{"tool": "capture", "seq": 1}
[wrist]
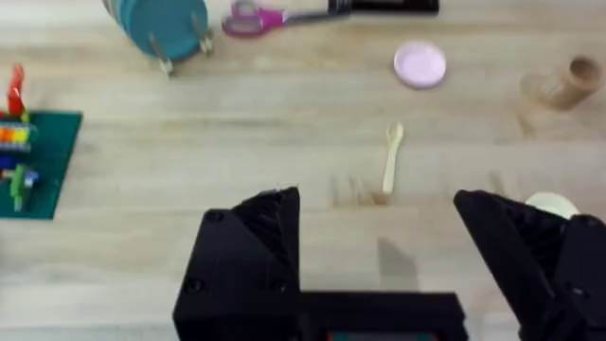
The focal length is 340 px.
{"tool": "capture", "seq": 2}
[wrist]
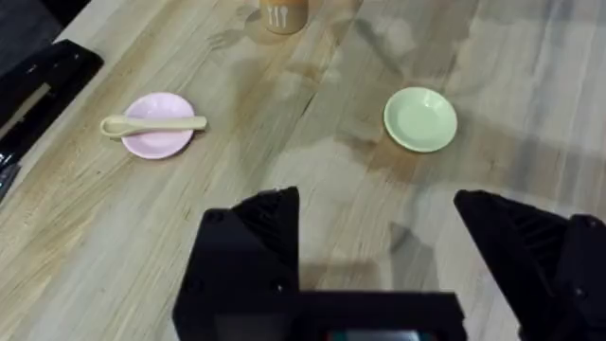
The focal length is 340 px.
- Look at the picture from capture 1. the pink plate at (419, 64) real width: 82mm
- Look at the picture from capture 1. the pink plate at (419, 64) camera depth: 532mm
